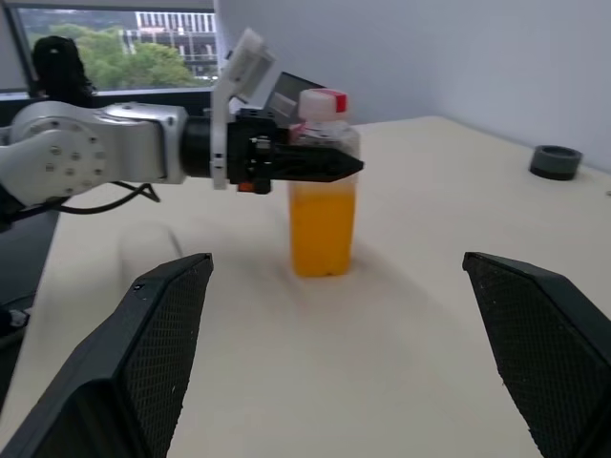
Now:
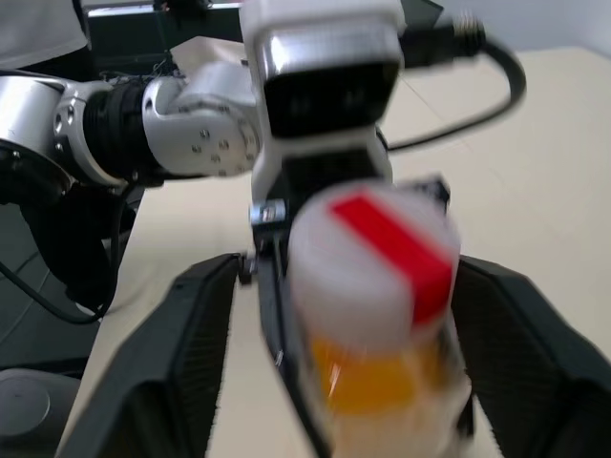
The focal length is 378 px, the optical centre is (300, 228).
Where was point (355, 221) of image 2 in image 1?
moved
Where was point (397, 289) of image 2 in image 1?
moved
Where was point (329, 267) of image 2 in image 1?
moved
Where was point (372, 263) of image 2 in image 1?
moved
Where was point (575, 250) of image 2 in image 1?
hidden
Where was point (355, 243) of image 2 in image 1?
moved
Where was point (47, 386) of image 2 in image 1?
out of view
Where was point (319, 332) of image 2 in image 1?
moved
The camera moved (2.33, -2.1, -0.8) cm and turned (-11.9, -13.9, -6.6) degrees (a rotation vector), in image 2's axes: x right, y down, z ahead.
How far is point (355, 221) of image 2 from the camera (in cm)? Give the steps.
Same point in image 1: it moved, so can't triangulate
Estimated depth ≈ 9.4 cm
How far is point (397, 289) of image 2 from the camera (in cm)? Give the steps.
Same point in image 1: it moved, so can't triangulate
Estimated depth ≈ 8.0 cm
